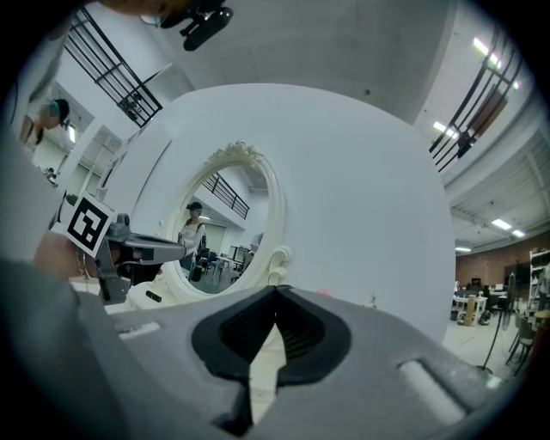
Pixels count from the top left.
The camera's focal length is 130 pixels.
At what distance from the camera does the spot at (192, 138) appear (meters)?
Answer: 0.746
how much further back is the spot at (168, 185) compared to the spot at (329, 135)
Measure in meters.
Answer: 0.100
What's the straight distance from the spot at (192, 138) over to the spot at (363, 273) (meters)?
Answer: 1.202
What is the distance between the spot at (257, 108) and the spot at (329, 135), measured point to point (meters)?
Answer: 0.550
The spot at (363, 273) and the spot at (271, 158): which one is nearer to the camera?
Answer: spot at (363, 273)
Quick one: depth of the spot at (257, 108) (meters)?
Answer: 0.713
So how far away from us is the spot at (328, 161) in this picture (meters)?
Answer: 0.468
